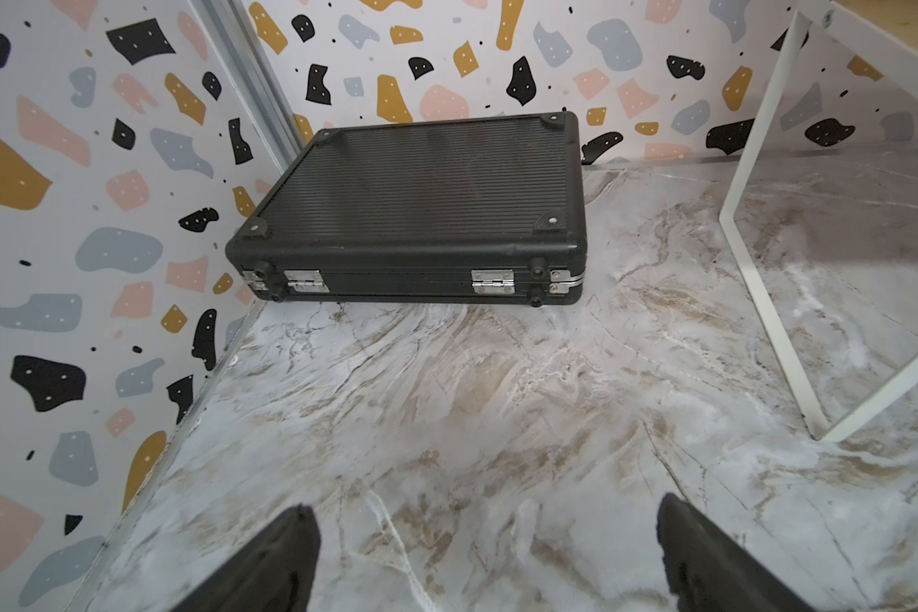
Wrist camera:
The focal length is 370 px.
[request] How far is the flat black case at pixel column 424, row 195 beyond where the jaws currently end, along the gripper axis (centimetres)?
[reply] 26.7 cm
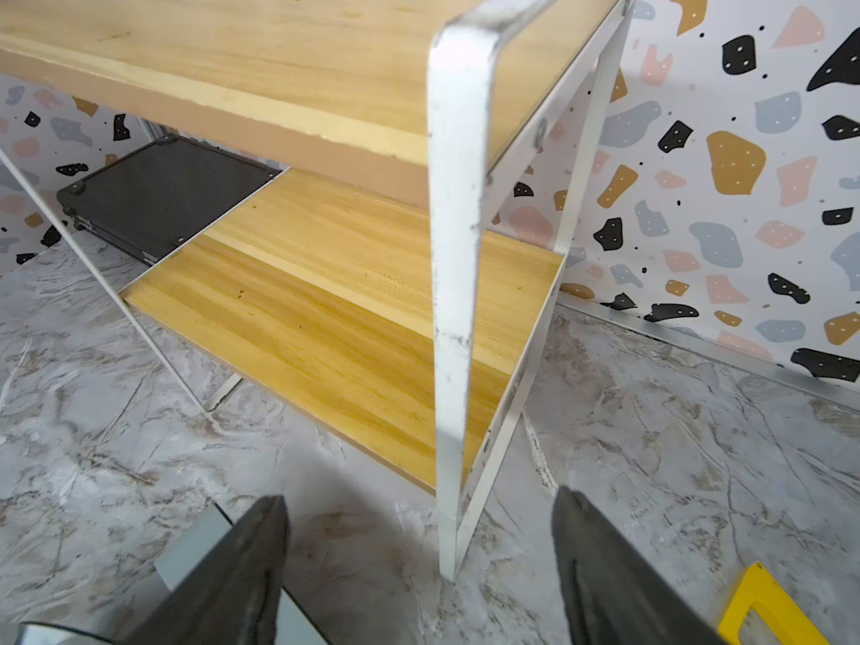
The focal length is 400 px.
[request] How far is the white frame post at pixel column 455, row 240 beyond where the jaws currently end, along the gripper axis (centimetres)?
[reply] 1.8 cm
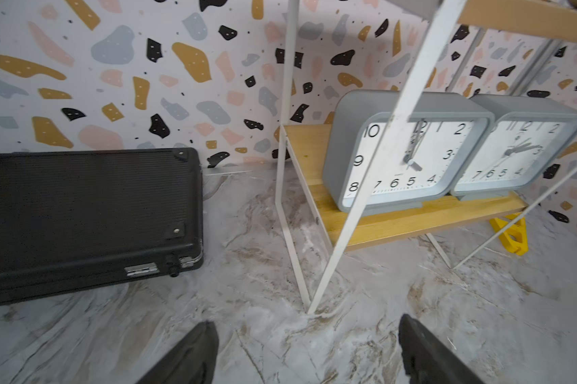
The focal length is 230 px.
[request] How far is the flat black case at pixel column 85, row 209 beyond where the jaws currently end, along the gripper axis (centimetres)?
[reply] 20.0 cm
